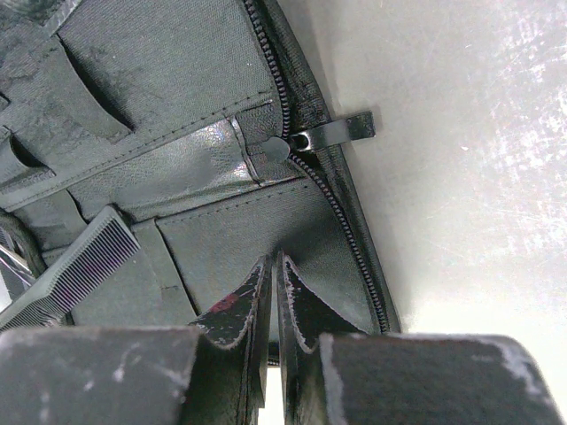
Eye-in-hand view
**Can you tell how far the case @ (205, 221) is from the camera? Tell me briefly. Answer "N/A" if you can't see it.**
0.158 metres.

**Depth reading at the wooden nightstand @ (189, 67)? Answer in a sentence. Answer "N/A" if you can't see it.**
N/A

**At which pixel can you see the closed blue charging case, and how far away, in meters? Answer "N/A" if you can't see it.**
N/A

